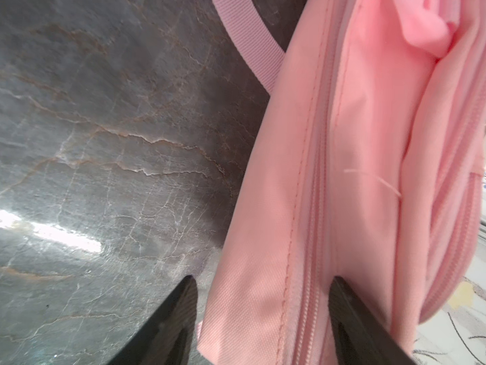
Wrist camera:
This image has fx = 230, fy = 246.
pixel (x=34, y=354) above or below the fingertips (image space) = below
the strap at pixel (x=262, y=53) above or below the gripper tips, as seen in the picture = above
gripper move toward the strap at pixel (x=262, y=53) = 0.1 inches to the right, then 3.1 inches up, then 5.1 inches forward
